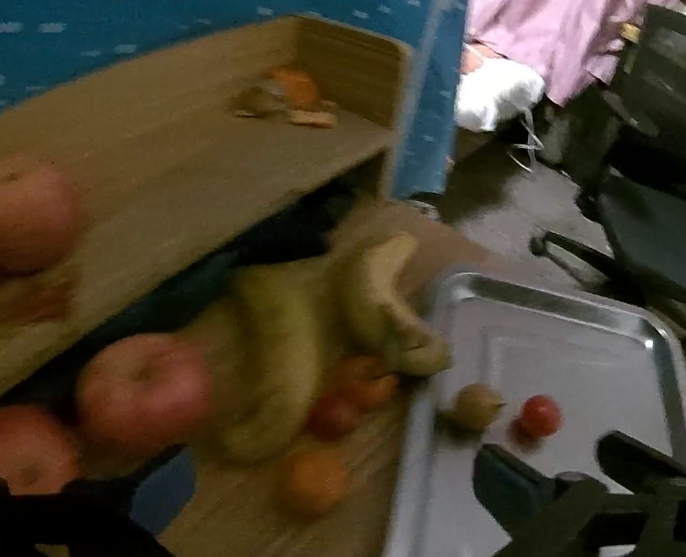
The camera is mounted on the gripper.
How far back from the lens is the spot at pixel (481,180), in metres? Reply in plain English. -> Estimated at 1.836 metres.
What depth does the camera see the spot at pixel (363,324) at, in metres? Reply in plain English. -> Roughly 0.287 metres from the viewpoint.
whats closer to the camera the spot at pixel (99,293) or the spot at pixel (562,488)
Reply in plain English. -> That's the spot at pixel (562,488).
